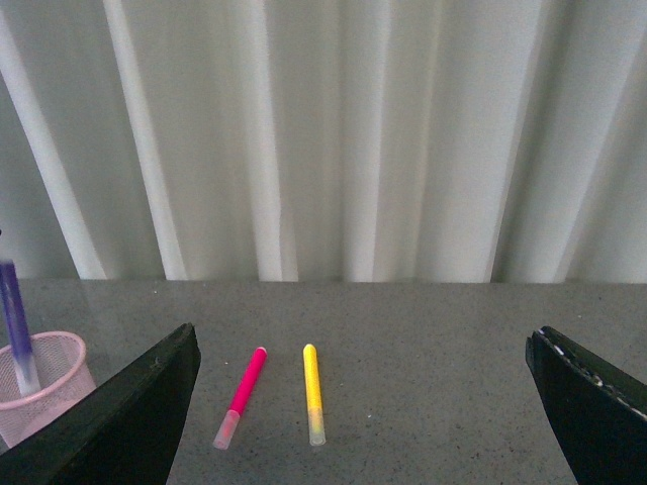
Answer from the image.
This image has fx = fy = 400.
If a crop box centered on the pink pen at (237, 406) were slid until it was centered on the purple pen at (12, 302), would it slide left or right?
A. left
B. right
=> A. left
Starting at the purple pen at (12, 302) and applying the offset to the pink pen at (237, 406) twice, on which side of the pink pen at (237, 406) do you land, left or right?
A. right
B. left
=> A. right
